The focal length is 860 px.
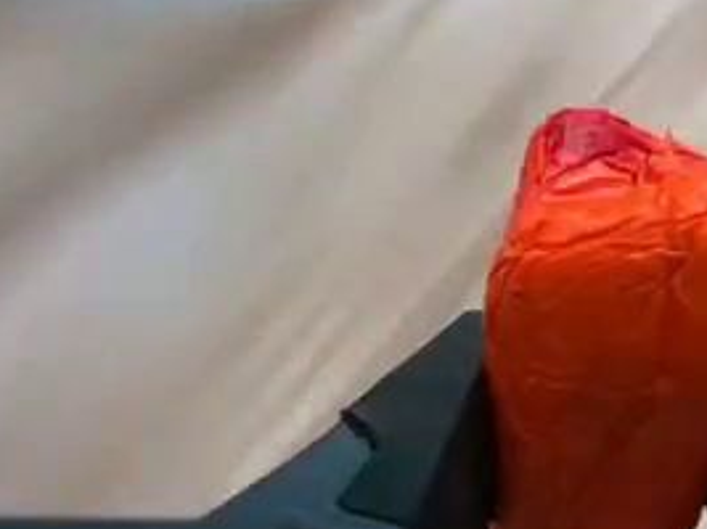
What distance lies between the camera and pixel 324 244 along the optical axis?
0.267 meters

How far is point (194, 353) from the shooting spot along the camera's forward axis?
245 millimetres

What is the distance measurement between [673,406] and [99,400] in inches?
7.14

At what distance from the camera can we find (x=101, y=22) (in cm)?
24.1

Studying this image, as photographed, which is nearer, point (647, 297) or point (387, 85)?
point (647, 297)

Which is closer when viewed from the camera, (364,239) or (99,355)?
(99,355)

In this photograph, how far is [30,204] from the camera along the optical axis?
0.754ft

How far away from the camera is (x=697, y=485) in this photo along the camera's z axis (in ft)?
0.275

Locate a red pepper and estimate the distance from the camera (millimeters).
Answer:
(626,382), 77 millimeters

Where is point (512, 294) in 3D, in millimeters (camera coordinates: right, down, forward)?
(15, 3, 79)

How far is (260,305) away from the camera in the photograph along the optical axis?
10.04 inches

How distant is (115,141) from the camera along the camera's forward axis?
241mm

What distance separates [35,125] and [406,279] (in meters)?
0.113

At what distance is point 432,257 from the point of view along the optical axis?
0.933ft

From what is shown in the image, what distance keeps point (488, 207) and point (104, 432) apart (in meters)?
0.139

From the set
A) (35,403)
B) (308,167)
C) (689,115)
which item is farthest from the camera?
(689,115)

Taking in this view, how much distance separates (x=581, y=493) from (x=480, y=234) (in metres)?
0.213

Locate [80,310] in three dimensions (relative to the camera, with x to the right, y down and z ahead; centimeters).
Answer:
(-6.6, 1.1, 23.3)
